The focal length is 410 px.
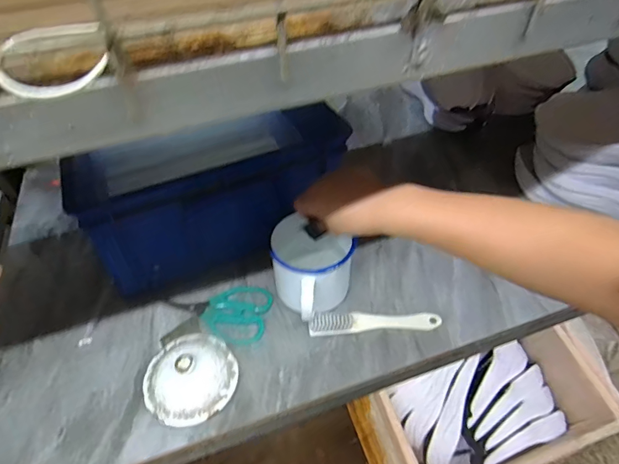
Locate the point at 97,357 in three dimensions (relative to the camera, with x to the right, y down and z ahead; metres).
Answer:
(-0.259, 0.154, 0.493)

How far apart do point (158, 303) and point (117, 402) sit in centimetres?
13.6

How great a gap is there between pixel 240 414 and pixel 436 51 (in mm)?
402

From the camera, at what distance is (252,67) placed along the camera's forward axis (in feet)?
0.59

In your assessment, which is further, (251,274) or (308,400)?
(251,274)

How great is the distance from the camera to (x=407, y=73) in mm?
208

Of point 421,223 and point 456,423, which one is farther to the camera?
point 456,423

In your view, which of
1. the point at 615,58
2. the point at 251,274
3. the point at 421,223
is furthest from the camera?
the point at 615,58

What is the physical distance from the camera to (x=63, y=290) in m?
0.58

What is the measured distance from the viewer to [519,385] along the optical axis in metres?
0.98

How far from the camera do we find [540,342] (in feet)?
3.26

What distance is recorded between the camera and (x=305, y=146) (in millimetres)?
539

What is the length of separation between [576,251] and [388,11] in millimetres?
233

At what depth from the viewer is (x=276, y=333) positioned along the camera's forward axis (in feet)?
1.68

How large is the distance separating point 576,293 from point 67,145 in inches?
13.78

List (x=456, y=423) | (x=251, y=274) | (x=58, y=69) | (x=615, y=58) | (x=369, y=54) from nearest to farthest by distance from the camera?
(x=58, y=69) → (x=369, y=54) → (x=251, y=274) → (x=615, y=58) → (x=456, y=423)

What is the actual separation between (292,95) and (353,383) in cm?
36.7

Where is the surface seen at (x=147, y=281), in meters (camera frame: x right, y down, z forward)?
(-0.218, 0.067, 0.542)

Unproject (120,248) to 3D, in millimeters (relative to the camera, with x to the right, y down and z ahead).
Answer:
(-240, 21, 512)

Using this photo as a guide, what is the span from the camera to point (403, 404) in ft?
3.07

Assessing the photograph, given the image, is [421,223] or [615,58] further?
[615,58]

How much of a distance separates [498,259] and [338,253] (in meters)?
0.24

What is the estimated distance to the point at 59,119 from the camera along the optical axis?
0.544 feet
